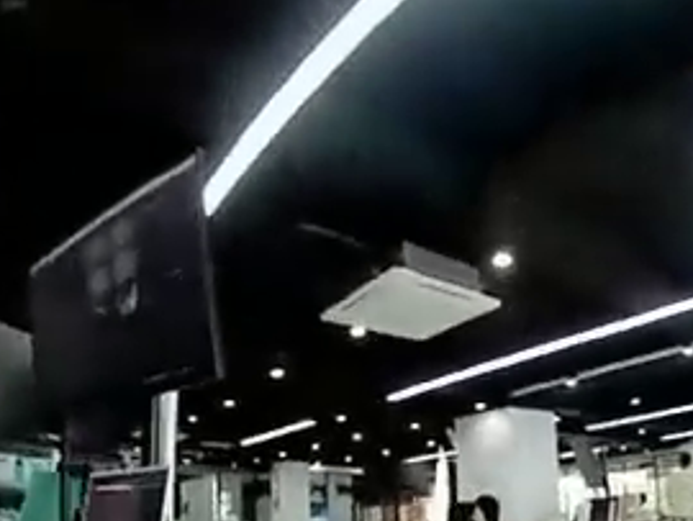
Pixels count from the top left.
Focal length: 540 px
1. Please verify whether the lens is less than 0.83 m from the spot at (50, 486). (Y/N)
N
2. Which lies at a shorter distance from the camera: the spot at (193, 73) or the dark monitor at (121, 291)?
The dark monitor at (121, 291)
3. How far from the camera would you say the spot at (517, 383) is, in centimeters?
519.1 cm
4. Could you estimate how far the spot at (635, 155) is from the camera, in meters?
2.705 m
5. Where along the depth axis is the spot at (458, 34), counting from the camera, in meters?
2.214 m
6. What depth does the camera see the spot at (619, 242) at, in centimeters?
338.9 cm
